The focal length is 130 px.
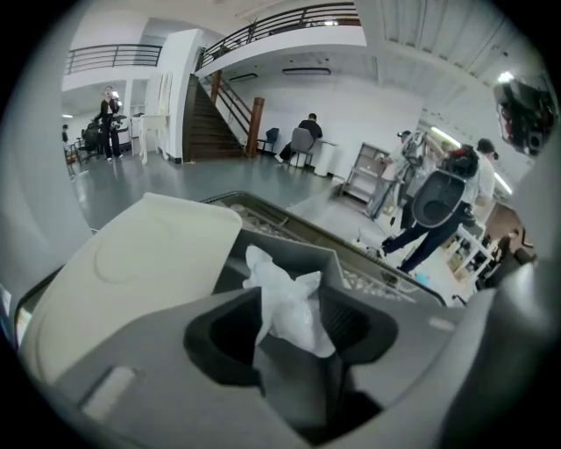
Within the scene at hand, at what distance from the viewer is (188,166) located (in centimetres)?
157.2

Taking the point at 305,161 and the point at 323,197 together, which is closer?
the point at 323,197

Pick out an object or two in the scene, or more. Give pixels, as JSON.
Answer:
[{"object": "lid", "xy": [140, 263]}, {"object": "grey box", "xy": [302, 253]}]

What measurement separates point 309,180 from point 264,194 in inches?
49.24

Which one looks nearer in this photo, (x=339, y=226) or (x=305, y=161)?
(x=339, y=226)

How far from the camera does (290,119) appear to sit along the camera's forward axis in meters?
3.102

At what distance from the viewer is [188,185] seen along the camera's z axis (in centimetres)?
114.0

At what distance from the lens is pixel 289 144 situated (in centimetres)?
284.2

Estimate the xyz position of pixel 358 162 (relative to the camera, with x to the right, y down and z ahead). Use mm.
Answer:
(1717, -1428, 2706)

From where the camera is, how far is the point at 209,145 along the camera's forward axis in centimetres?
211.4

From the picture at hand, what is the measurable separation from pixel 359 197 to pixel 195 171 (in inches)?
132.06

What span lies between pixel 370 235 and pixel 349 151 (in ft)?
7.054

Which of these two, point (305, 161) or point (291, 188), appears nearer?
point (291, 188)

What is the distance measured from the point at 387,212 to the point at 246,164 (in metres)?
3.271

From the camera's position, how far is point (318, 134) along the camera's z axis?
245.3 centimetres

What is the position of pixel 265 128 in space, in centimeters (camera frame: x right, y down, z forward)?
(-60.5, -297.2, 358.8)

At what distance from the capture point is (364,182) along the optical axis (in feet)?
9.219

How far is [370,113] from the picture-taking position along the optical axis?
2111 mm
